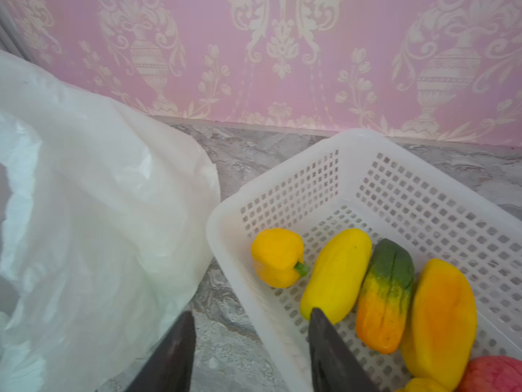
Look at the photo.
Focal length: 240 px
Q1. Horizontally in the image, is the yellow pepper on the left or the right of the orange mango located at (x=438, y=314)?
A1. left

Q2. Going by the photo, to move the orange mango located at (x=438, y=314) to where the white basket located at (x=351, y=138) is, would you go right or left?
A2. left

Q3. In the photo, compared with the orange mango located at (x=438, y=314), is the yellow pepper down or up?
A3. up

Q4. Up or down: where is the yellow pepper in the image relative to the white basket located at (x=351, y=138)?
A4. down

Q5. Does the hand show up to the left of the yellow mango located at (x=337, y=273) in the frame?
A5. yes

